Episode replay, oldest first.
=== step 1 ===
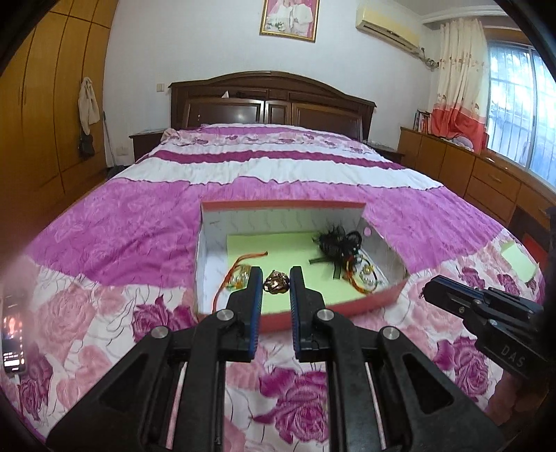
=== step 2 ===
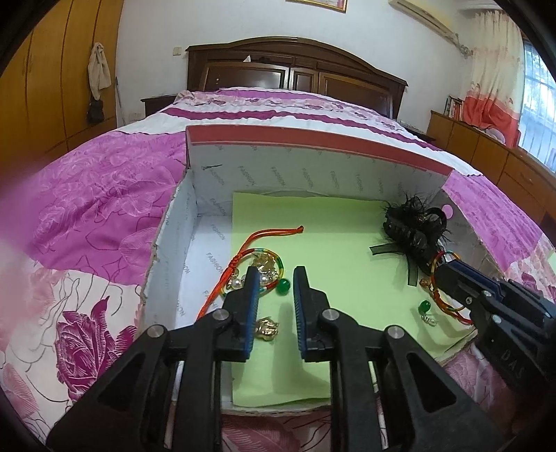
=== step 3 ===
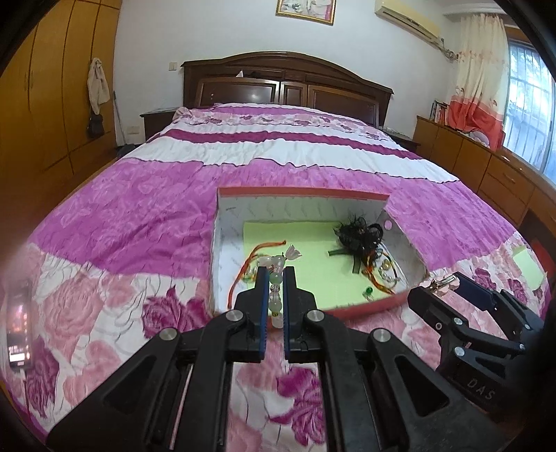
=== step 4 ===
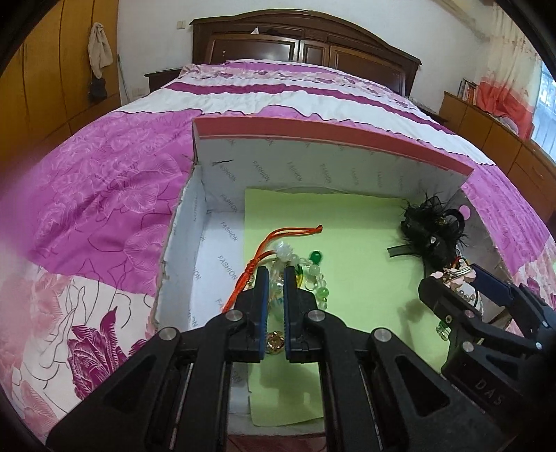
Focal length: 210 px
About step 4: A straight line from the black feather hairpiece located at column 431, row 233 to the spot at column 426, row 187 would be 53 mm long.
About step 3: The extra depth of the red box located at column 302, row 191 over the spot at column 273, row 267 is 160 mm.
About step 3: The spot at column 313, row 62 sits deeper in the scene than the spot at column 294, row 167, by 956 mm.
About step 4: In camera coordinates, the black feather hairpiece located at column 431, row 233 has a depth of 149 mm.
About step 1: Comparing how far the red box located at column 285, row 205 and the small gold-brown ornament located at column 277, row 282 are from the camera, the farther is the red box.
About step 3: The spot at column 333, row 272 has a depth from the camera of 284 mm.
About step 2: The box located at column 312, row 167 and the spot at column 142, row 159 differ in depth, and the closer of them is the box located at column 312, row 167.
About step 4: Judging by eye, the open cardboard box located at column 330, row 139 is 140 mm from the camera.
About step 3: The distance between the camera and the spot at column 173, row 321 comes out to 193 mm.
